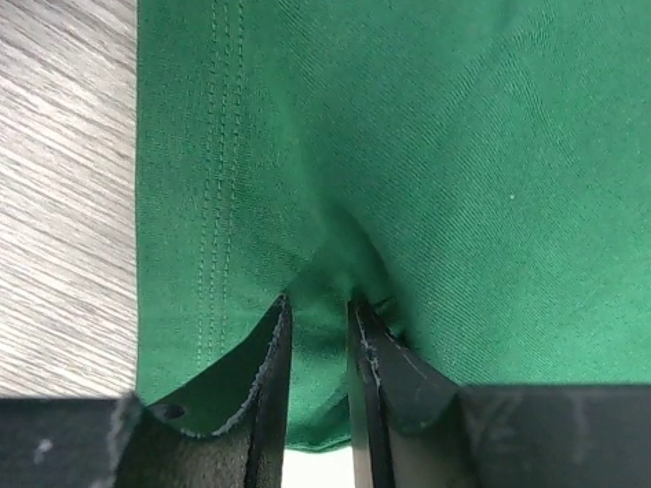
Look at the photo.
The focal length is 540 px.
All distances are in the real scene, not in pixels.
- Euclidean distance pixel <591, 156> to pixel <17, 253>: 15.3 cm
- pixel <317, 160> range from camera: 13.6 cm
- distance from camera to pixel <282, 241>: 14.9 cm
